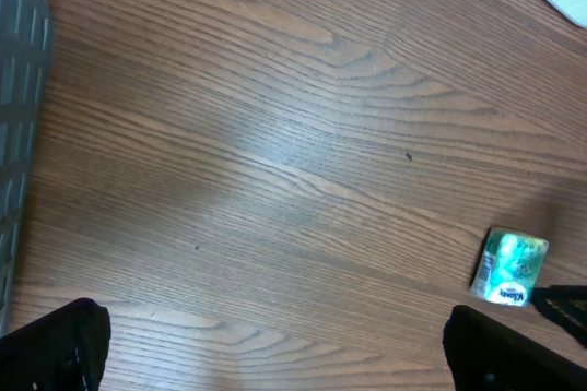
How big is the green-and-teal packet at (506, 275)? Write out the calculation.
Real span ≈ 7.6 cm
Endpoints: (498, 303), (520, 233)
Span in pixels = √((520 - 498)² + (303 - 233)²) = 73 px
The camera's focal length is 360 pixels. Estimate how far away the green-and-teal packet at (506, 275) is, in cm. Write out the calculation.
Depth = focal length · real span / span in pixels = 360 · 7.6 / 73 = 37.5 cm
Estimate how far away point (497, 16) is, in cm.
33.5
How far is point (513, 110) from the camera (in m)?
0.357
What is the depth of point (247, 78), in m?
0.303
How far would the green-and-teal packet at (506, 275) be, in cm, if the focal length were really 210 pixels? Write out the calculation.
Depth = focal length · real span / span in pixels = 210 · 7.6 / 73 = 21.9 cm
